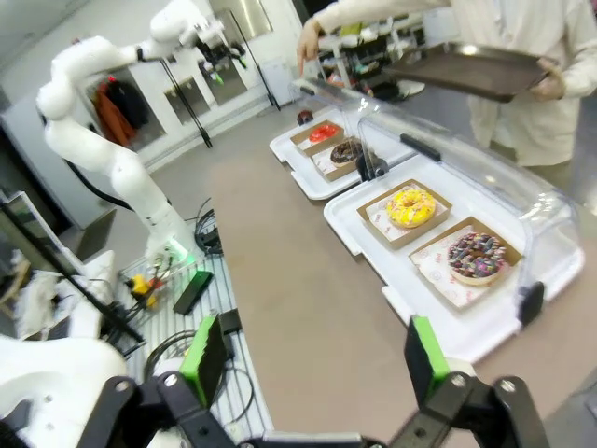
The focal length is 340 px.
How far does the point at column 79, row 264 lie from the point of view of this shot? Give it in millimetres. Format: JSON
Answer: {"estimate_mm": 920}
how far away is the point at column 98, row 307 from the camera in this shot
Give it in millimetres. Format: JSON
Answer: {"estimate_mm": 654}
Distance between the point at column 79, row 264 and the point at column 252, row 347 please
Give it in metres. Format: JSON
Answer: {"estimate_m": 0.725}
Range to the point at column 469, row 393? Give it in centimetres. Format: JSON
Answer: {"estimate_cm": 9.2}
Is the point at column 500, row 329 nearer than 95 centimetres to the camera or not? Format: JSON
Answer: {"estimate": true}
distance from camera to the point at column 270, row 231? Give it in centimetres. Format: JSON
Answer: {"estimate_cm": 78.4}
